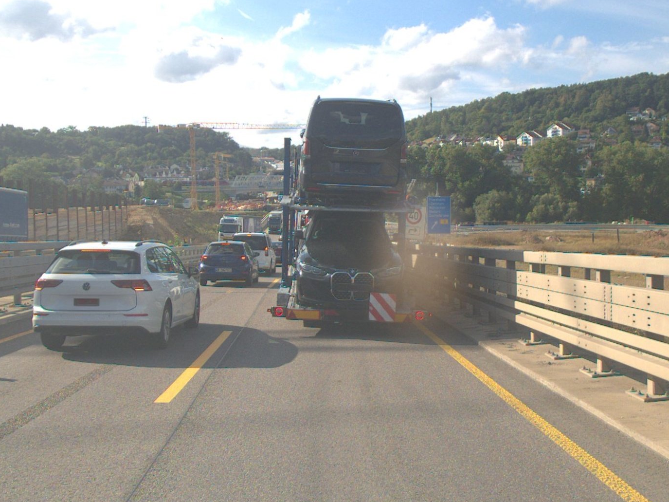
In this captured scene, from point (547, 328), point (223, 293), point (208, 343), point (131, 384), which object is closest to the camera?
point (131, 384)

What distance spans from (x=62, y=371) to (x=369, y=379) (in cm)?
359

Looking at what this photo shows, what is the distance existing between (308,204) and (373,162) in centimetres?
139

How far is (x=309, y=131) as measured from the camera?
12.9m

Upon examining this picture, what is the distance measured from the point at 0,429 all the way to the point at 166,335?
456cm

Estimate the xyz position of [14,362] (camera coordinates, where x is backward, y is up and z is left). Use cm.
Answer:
(-987, -133, 402)

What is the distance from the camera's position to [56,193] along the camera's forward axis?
70.3 meters

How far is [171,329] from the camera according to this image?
1130cm

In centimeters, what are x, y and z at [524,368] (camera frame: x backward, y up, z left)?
(-971, -138, -234)

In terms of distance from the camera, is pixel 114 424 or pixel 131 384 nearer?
pixel 114 424

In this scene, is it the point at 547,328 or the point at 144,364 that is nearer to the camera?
the point at 144,364

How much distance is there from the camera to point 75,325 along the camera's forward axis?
996 centimetres

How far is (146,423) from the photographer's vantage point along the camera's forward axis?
6.69 meters

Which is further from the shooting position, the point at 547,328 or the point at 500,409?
the point at 547,328

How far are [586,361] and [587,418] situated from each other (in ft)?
9.47

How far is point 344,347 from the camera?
11381 millimetres

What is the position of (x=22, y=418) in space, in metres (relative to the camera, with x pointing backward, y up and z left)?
(-6.78, -1.38, 2.68)

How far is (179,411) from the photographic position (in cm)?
711

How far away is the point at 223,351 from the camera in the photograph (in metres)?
10.9

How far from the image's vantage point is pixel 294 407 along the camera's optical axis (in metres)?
7.26

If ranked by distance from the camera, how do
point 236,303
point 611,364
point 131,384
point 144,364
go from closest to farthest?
point 131,384, point 611,364, point 144,364, point 236,303

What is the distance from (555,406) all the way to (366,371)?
8.20 ft

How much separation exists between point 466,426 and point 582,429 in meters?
0.95
